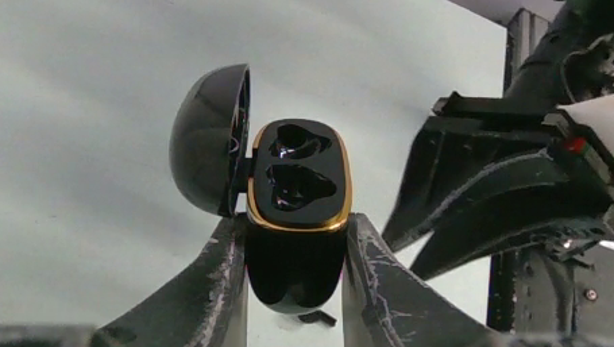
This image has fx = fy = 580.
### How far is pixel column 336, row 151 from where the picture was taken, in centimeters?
13.1 cm from the camera.

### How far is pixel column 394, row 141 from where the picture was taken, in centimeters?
57.8 cm from the camera.

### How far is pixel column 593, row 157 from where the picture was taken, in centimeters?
27.7 cm from the camera.

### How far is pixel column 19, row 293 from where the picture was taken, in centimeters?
38.0 cm from the camera.

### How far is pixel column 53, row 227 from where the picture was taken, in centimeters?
41.3 cm from the camera.

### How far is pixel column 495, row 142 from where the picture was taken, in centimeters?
29.9 cm from the camera.

